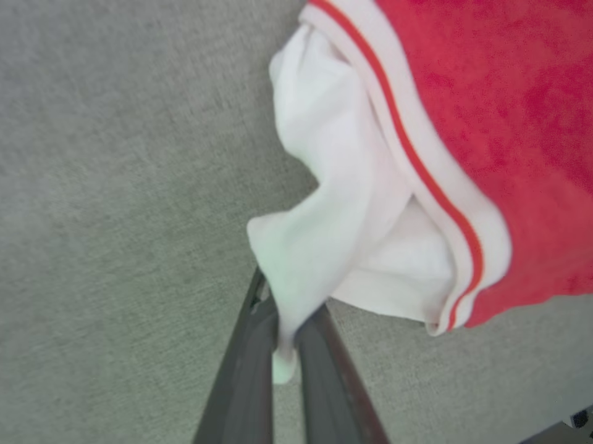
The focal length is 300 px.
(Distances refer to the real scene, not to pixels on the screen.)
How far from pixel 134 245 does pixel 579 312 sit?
195mm

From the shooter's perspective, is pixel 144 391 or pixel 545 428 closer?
pixel 144 391

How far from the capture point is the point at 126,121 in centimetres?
10.6

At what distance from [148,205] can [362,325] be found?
96mm

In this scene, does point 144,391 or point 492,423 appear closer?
point 144,391

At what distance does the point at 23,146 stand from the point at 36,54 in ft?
0.11

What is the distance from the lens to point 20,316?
10.9cm

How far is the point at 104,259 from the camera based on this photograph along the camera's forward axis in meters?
0.11

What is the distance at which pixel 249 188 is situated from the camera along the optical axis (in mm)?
112

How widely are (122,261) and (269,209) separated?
0.189 feet

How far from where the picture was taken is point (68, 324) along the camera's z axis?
4.36 inches

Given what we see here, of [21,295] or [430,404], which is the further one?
[430,404]

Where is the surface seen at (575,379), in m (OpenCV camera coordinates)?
(0.136, 0.077, 0.147)

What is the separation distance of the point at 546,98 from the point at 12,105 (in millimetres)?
204

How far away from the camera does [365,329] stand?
5.00 inches

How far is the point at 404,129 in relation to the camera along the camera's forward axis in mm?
105

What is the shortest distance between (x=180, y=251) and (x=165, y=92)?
59 mm

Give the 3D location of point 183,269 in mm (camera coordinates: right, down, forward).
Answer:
(-43, 18, 113)

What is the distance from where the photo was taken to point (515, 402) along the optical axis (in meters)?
0.14

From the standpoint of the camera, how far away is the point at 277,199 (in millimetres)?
113

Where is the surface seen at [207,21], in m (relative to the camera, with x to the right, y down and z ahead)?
(-0.032, -0.073, 0.106)
